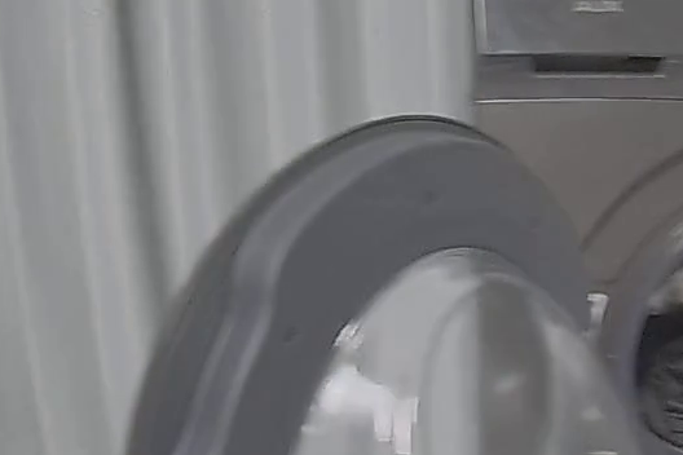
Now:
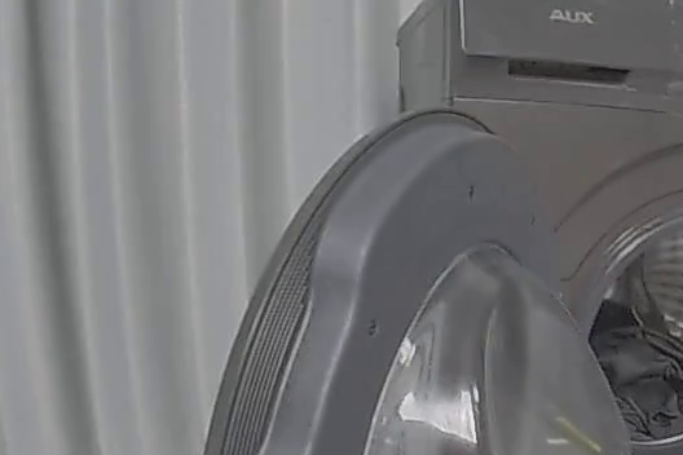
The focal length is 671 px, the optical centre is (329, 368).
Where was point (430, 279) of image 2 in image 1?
[373, 286]
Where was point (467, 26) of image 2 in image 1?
[487, 25]
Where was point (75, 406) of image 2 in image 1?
hidden
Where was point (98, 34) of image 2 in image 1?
[186, 53]
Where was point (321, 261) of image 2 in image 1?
[240, 267]
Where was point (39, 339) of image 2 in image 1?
[140, 340]
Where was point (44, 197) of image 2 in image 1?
[143, 208]
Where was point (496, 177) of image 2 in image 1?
[470, 179]
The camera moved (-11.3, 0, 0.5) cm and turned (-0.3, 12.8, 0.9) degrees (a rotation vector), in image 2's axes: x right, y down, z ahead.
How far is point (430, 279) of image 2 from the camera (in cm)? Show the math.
Match in image 1: (373, 286)
Lens distortion: small
Corrected for the turn = (373, 286) rotated by (0.3, -12.8, -0.9) degrees = (221, 282)
Disparity in x = 221 - 430 = -209 px
Pixels from centre = 221 - 329 = -108 px
Depth = (focal length · move right - pixels from centre · move ahead) / disparity = (671 · (-11.3) - (-108) · 0.5) / (-209) = (-7582.3 - (-54)) / (-209) = -7528.3 / (-209) = 36.0 cm
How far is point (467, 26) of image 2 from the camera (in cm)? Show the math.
Match in image 1: (487, 25)
Lens distortion: too large to triangulate
Depth ≈ 55.0 cm
